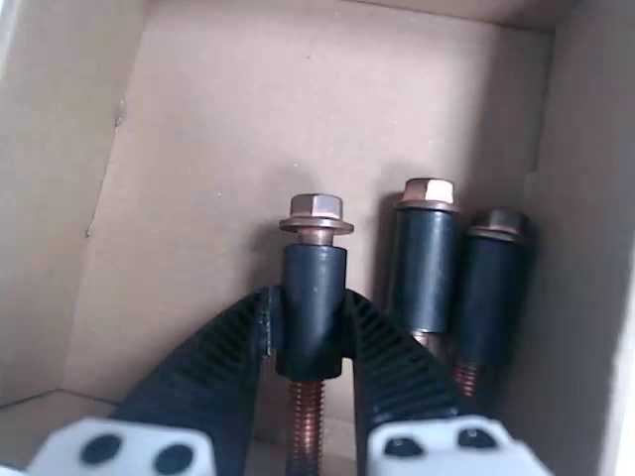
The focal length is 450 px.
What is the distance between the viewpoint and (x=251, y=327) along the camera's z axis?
11.0cm

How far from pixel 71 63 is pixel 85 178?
0.04 meters

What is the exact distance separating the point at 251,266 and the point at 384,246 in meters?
0.04

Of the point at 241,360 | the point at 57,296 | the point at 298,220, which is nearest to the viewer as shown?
the point at 241,360

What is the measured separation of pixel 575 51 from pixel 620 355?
0.09 m

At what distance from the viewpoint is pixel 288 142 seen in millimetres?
155

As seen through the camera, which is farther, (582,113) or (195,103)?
(195,103)

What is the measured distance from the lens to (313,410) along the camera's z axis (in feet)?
0.40

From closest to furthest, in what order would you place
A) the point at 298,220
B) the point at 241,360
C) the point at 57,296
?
the point at 241,360
the point at 298,220
the point at 57,296

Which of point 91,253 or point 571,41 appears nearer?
point 571,41

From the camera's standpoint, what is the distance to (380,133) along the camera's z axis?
0.502 feet

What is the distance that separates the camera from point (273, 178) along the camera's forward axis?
0.504ft

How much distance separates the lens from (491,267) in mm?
128

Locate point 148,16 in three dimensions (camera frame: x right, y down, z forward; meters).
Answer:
(-0.065, -0.080, 0.163)

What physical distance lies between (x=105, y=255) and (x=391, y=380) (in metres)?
0.11

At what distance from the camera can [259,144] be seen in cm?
15.6

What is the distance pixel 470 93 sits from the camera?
153 millimetres

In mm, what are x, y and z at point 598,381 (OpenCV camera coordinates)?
(56, 29, 92)

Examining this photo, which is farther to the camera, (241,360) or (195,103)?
(195,103)

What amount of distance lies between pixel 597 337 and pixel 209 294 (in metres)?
0.11

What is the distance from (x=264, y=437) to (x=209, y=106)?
113mm

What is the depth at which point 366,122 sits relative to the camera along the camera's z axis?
15.4 cm

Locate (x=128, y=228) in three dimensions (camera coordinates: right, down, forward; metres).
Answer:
(-0.068, -0.003, 0.155)
